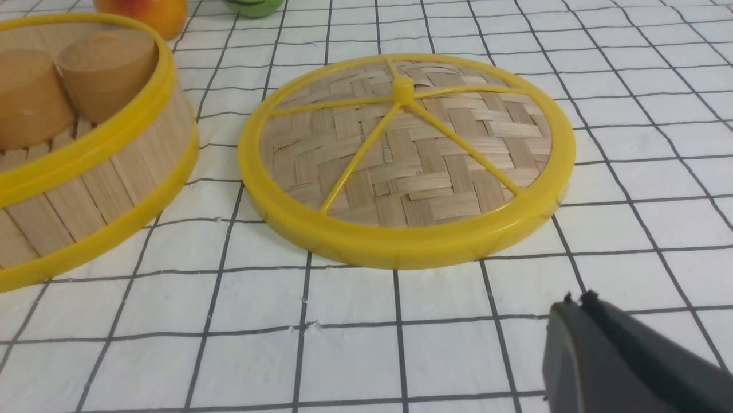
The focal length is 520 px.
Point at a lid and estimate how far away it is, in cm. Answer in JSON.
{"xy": [407, 161], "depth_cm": 30.7}
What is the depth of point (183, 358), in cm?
25.4
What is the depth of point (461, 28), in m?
0.502
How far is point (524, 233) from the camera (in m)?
0.292
